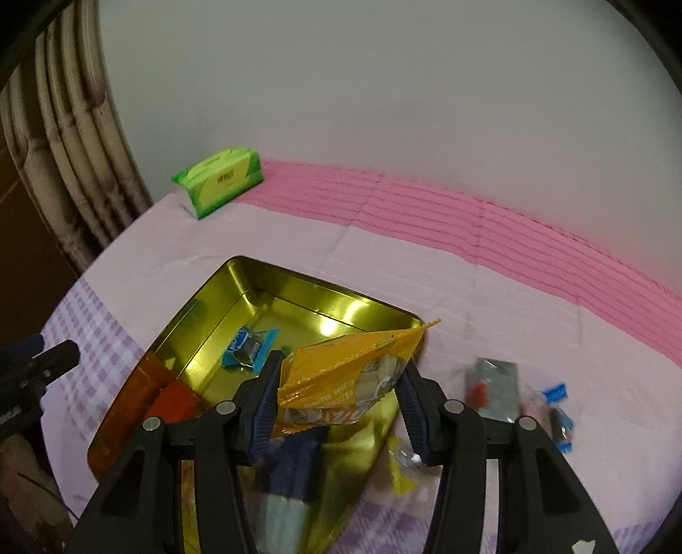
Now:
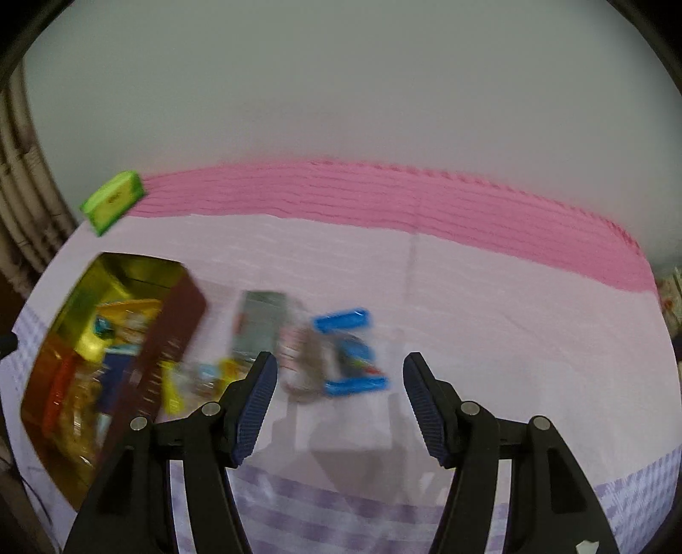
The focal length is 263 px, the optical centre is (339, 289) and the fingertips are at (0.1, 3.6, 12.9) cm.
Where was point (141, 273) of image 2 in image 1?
[291, 292]
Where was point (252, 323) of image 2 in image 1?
[494, 396]
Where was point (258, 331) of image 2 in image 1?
[501, 404]
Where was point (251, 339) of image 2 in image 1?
[496, 412]
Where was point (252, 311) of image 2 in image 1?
[489, 381]
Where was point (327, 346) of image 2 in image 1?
[547, 418]
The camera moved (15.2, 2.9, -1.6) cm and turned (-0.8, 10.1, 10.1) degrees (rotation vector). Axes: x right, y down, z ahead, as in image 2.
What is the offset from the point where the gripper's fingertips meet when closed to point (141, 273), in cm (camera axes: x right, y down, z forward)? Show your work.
Match in image 1: (291, 292)
Lens distortion: too large to triangulate
Depth by eye ≈ 22.6 cm
Right of the camera ≈ -21.5 cm
Down from the camera ≈ -1.7 cm
From the fingertips = (right, down, depth) - fingertips = (-21.5, -1.7, 22.6) - (0.1, 3.6, 12.9) = (-21.6, -5.3, 9.7) cm
Between the fingers? no
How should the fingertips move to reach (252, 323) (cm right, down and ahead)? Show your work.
Match in image 1: (494, 396)
Lens distortion: too large to triangulate
Depth by eye ≈ 17.9 cm
Right of the camera ≈ -6.1 cm
Down from the camera ≈ 2.5 cm
From the fingertips = (right, down, depth) - fingertips = (-6.1, 2.5, 17.9) - (0.1, 3.6, 12.9) = (-6.2, -1.1, 5.0) cm
Between the fingers? no
